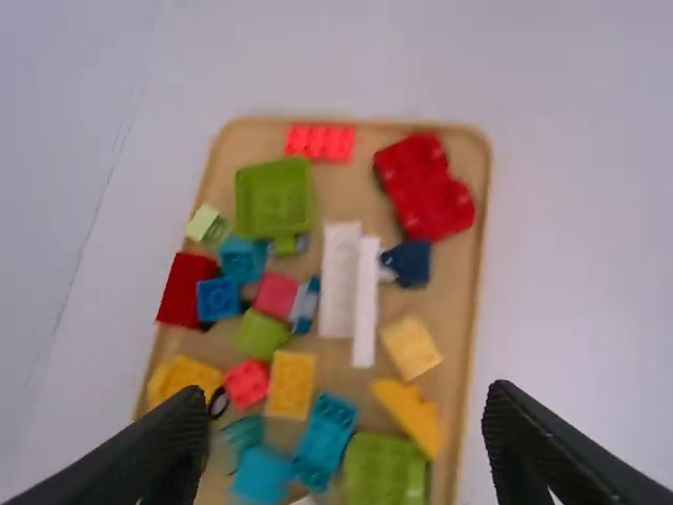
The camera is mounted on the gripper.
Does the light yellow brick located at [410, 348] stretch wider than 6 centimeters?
No
